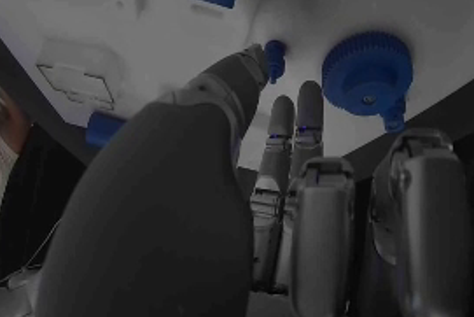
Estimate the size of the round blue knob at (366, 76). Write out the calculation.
Physical size ≈ 4.9 cm
Edges: (359, 116), (375, 30)
Apparent size = sqrt((375 - 359)^2 + (116 - 30)^2) = 87 px
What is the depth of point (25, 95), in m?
0.284
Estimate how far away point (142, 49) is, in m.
0.164
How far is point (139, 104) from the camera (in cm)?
23.7
